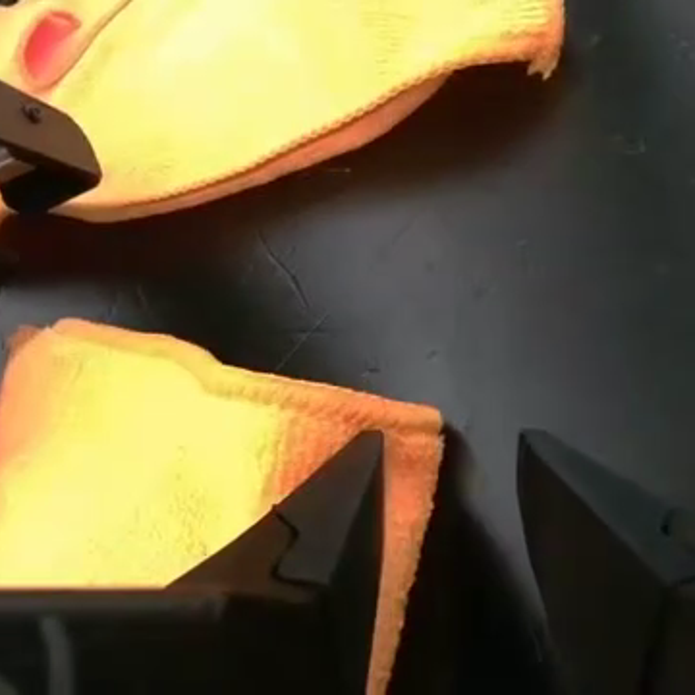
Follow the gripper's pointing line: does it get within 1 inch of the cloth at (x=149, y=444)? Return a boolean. false
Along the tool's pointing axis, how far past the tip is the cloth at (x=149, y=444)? About 4.1 centimetres along the axis.
